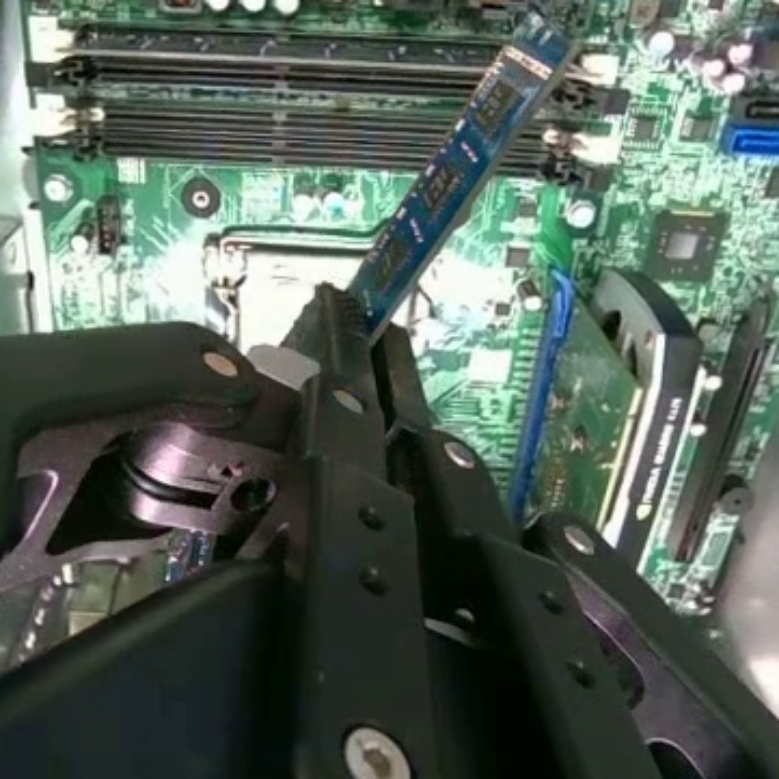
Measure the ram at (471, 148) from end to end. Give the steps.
Real size ≈ 6.1 cm
Edge pixels: (365, 309), (552, 28)
Size in pixels = sqrt((552 - 365)^2 + (309 - 28)^2) = 338 px
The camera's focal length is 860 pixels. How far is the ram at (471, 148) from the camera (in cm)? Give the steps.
Depth = focal length * real size / size in pixels = 860 * 6.1 / 338 = 15.5 cm
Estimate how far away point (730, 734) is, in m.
0.10
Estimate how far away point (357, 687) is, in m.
0.07
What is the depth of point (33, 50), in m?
0.22
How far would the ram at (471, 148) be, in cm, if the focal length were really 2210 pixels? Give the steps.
Depth = focal length * real size / size in pixels = 2210 * 6.1 / 338 = 39.9 cm
